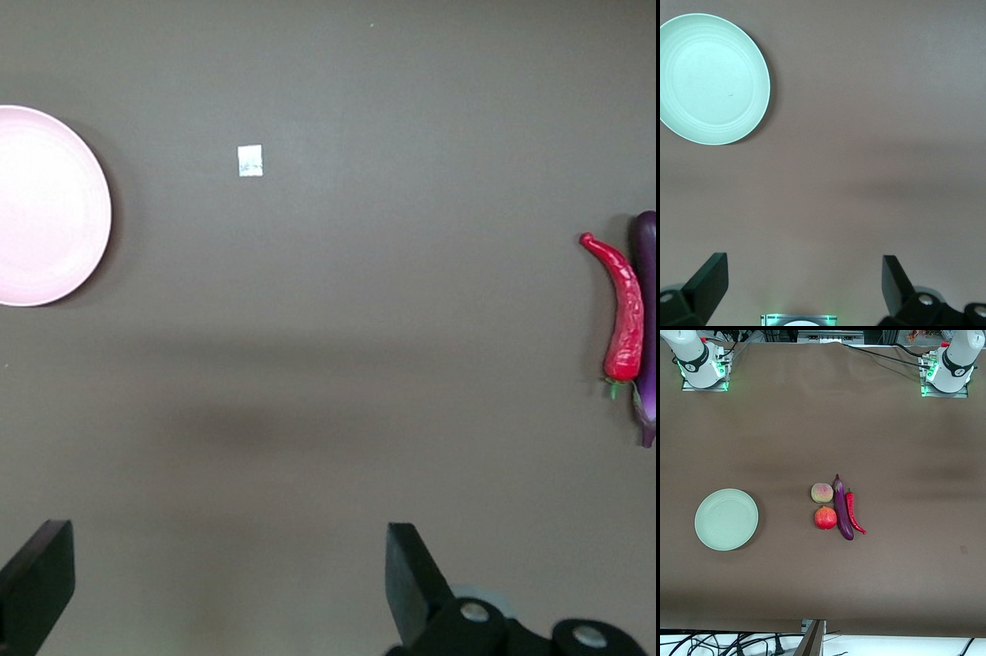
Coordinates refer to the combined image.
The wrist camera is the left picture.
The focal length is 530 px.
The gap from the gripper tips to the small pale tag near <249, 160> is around 449 mm.
